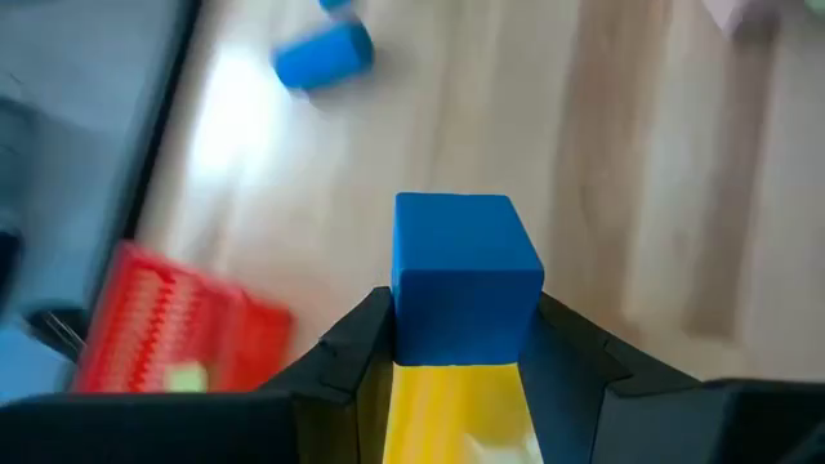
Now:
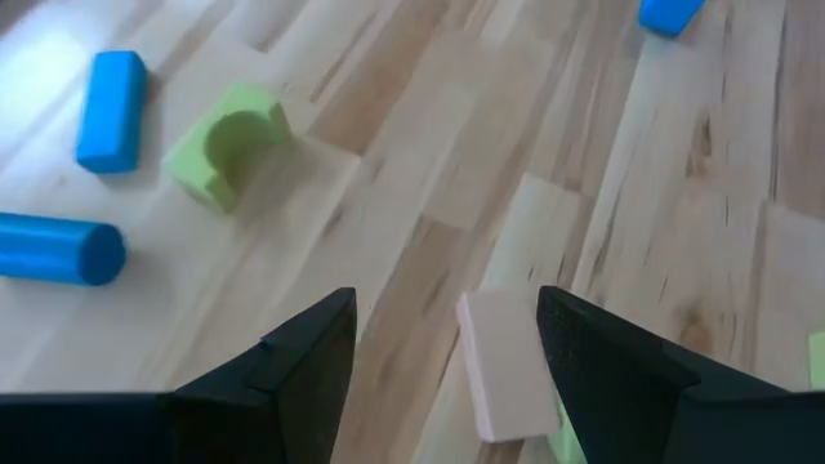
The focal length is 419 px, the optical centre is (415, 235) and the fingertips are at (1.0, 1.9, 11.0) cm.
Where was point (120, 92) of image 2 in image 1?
out of view
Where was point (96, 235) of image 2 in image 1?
[355, 29]
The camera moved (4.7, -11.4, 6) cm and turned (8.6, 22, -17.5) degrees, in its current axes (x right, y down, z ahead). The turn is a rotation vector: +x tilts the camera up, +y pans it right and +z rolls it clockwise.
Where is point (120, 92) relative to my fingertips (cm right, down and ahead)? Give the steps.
In image 1: out of view, so can't triangulate
Depth ≈ 23.6 cm
Right of the camera ≈ -16.8 cm
Down from the camera ≈ -8.2 cm
From the fingertips = (right, down, depth) - fingertips = (-16.8, -8.2, 23.6) - (1.0, 1.9, 11.0) = (-17.8, -10.1, 12.6) cm
Between the fingers? no
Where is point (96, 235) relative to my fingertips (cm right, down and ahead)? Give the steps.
In image 1: (355, 29)
Lens distortion: small
Without the rotation = (355, 29) rotated by (-8.6, -22, 17.5) degrees = (247, 51)
Disparity in y = 51 - 235 = -184 px
Pixels from centre = 51 - 235 = -184 px
Depth = (focal length · move down - pixels from centre · move ahead) / disparity = (419 · (-11.4) - (-184) · 6) / (-184) = (-4776.6 - (-1104)) / (-184) = -3672.6 / (-184) = 20.0 cm
Right of the camera ≈ -15.4 cm
Down from the camera ≈ 0.0 cm
From the fingertips = (right, down, depth) - fingertips = (-15.4, 0.0, 20.0) - (1.0, 1.9, 11.0) = (-16.4, -1.9, 9.0) cm
Between the fingers? no
